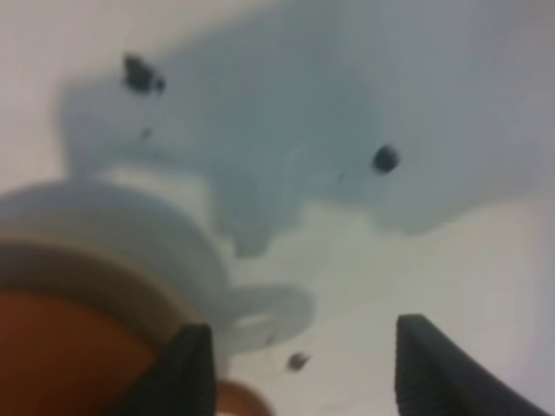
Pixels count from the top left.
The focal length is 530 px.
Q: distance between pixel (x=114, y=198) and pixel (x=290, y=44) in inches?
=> approx. 2.4 in
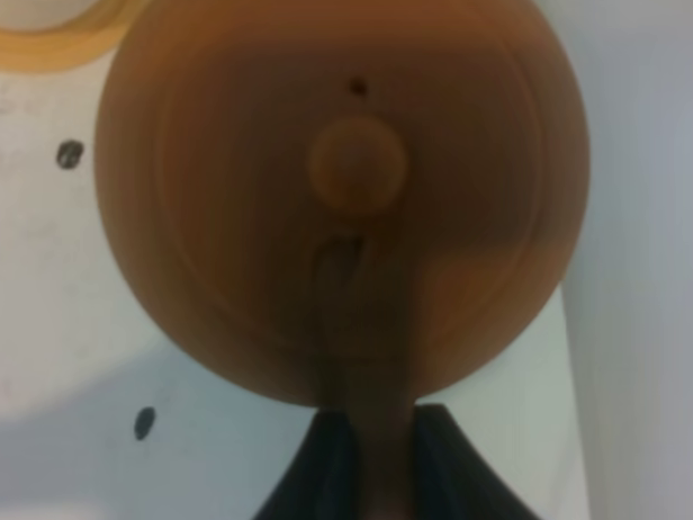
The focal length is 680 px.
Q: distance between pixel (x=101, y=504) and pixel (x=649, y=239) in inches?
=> approx. 10.9 in
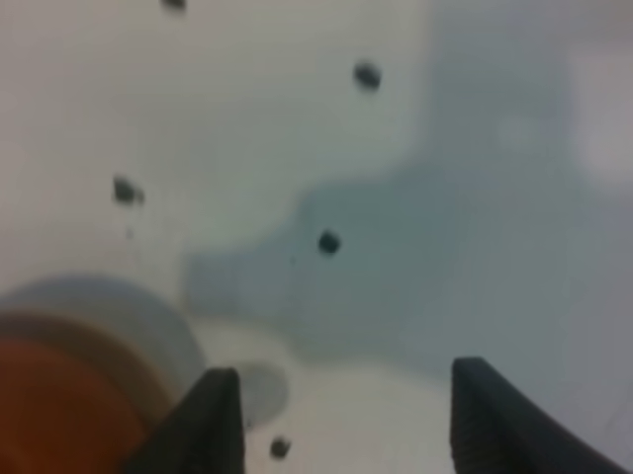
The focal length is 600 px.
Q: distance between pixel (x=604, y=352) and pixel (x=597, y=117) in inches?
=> approx. 3.3 in
